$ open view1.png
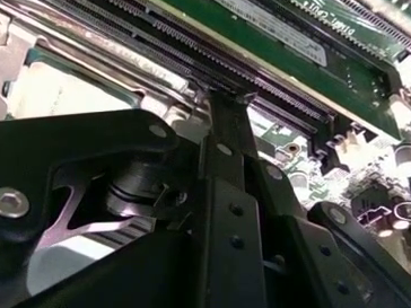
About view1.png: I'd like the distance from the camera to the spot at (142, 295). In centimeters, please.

7.1

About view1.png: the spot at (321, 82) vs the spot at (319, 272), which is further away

spot at (321, 82)

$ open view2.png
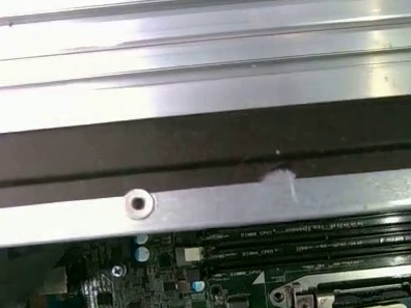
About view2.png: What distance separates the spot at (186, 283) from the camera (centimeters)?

20.7

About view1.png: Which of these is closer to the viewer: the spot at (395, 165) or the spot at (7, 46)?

spot at (7, 46)

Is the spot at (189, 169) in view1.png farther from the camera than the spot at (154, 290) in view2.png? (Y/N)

N

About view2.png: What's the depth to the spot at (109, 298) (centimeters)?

21.2

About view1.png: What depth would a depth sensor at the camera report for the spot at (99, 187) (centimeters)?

10.8

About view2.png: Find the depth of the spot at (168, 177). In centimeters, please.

6.6

